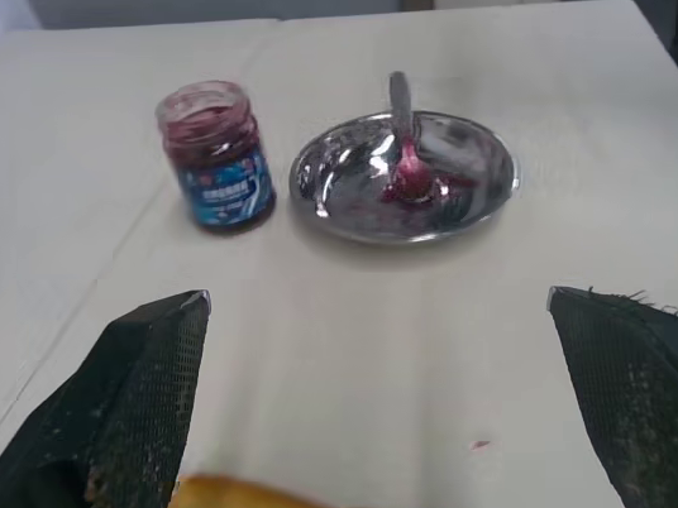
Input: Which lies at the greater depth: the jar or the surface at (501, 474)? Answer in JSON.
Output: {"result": "jar"}
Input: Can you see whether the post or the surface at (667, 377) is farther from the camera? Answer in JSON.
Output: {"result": null}
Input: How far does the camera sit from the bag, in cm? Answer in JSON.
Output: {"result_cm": null}
